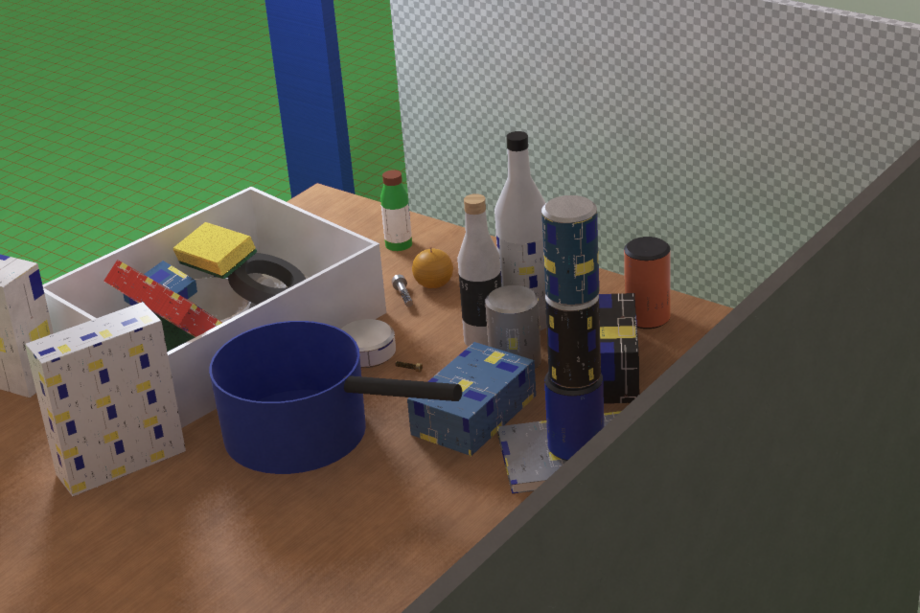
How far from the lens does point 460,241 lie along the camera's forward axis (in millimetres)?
2714

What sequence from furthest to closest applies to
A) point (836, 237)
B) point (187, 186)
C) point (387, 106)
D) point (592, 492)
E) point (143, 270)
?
1. point (387, 106)
2. point (187, 186)
3. point (143, 270)
4. point (836, 237)
5. point (592, 492)

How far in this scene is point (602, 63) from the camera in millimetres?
2749

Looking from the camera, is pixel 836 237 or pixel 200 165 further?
pixel 200 165

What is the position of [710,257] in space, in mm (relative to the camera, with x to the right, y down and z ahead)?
(416, -82, 2796)

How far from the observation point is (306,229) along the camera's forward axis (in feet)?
8.51

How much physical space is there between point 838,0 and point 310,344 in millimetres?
3625

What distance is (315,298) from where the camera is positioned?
2420mm

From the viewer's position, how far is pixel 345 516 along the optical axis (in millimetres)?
2123

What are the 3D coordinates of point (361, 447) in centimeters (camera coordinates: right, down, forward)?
(-13.1, 18.9, 224.7)

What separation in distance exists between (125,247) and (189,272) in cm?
13.6

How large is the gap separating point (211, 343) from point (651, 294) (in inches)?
24.77

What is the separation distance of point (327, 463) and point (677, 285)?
0.88 m

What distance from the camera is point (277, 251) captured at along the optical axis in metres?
2.68

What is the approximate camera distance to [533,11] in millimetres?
2786

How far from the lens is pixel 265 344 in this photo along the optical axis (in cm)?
232.3

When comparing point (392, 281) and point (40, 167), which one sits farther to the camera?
point (40, 167)
